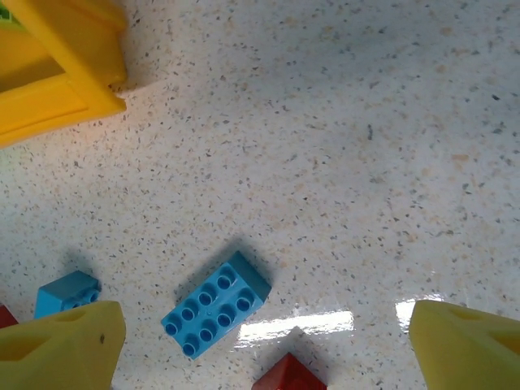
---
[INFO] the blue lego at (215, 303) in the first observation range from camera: 183 mm
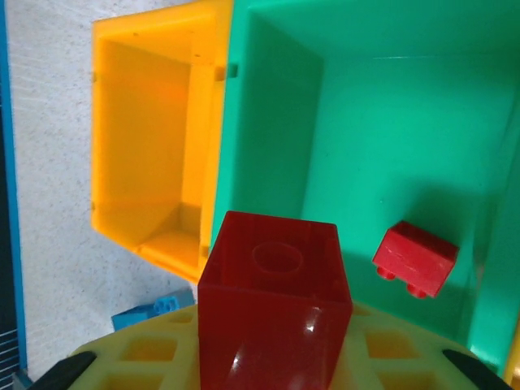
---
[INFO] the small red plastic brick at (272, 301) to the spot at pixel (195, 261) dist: 181 mm
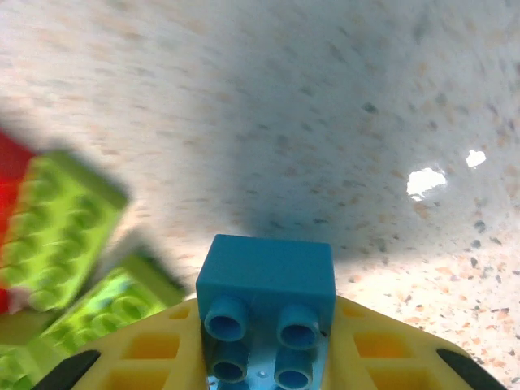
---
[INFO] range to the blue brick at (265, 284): 74 mm
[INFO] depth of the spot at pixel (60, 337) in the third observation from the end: 68 mm
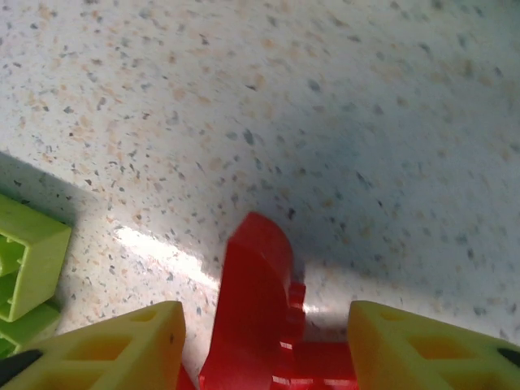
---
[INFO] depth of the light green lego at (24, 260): 101 mm
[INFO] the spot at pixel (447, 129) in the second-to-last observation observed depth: 84 mm
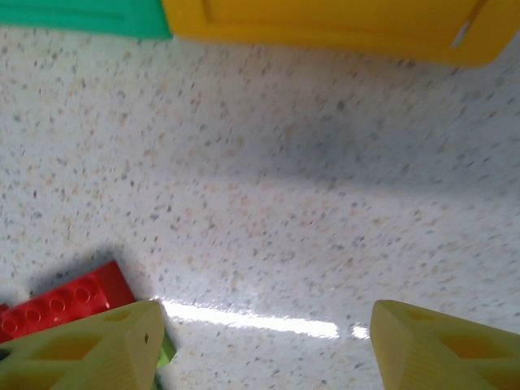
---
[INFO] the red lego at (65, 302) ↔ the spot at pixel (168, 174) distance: 85 mm
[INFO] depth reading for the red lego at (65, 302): 162 mm
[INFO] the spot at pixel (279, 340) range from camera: 171 mm
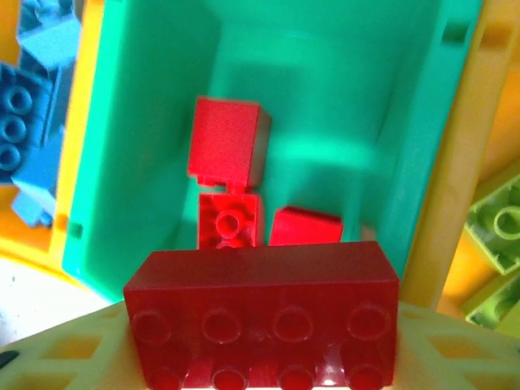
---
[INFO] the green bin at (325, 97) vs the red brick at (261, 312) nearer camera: the red brick
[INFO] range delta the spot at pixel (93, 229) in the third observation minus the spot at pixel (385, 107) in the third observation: 26 mm
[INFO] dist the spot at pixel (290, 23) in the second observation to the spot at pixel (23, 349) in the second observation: 743 mm
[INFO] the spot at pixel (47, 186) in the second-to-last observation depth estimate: 176 mm
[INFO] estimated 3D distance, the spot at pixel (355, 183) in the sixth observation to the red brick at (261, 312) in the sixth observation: 113 mm
